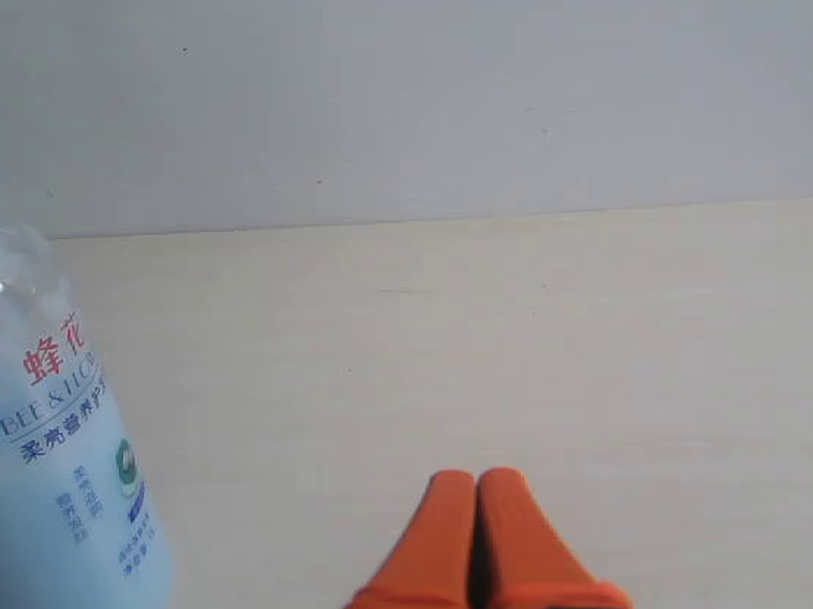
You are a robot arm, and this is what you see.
| required fingertip move to reach the bottle | Left 146 millimetres, then down 110 millimetres, then forward 130 millimetres |
